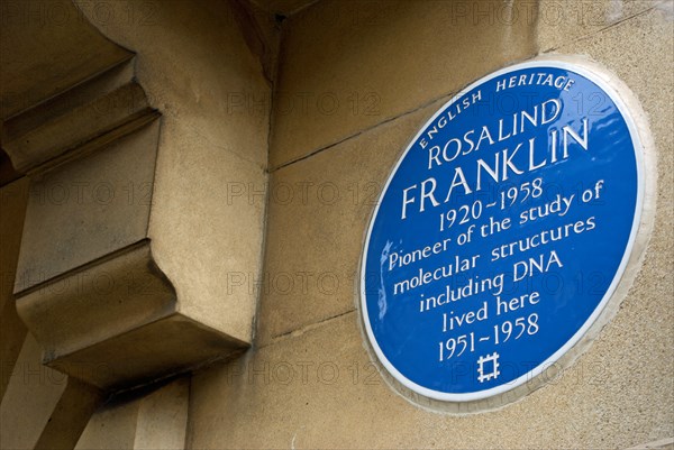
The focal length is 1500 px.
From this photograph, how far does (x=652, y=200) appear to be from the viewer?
350 centimetres

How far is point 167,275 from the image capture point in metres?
4.10

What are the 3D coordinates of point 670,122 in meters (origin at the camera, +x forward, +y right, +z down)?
(3.59, 0.80, -0.24)

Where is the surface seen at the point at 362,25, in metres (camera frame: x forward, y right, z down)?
(4.55, 0.08, -0.61)

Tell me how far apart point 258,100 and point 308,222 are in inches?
19.4

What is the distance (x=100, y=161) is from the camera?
443 centimetres

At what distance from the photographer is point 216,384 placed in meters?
4.29

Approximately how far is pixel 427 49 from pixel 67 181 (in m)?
1.14

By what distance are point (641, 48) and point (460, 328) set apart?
2.74 ft

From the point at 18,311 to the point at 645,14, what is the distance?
1973 mm

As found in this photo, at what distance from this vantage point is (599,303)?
3.46m

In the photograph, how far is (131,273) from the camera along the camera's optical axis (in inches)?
162

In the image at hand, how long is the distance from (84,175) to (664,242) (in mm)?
1816

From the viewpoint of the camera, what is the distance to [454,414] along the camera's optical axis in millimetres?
3625

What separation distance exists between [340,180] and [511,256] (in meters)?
0.78

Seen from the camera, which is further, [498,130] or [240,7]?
[240,7]

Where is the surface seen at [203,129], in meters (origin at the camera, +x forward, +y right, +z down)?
(4.41, -0.39, -0.28)

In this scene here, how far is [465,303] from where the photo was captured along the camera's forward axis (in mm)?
3729

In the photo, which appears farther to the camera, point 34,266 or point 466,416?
point 34,266

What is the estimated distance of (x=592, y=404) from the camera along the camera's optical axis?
3.37m
